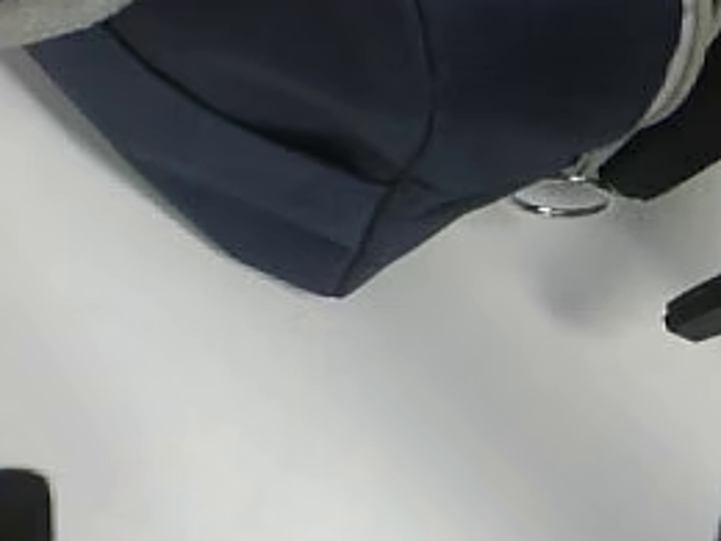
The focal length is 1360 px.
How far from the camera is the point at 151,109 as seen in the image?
1.021 feet

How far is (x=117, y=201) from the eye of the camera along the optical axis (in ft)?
1.227

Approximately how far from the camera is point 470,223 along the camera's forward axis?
383 millimetres

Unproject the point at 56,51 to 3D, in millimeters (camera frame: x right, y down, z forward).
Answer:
(-72, -52, 326)

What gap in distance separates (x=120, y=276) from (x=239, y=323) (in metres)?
0.035

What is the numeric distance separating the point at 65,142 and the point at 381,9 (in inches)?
7.03

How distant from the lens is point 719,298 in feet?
0.994

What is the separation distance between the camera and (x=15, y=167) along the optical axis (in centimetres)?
37.3

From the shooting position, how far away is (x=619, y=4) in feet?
0.755

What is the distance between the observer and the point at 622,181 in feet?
1.134

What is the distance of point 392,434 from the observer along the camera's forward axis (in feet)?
1.210

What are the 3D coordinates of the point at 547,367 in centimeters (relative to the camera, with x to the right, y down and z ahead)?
(5.2, 2.7, 37.7)

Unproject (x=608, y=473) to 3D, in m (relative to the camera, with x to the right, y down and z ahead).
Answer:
(0.068, 0.056, 0.373)

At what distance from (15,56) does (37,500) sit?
289 mm

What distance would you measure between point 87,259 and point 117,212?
0.015 metres

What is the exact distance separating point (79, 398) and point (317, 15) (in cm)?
16.5

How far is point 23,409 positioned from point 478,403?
122 mm

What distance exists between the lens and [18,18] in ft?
0.878
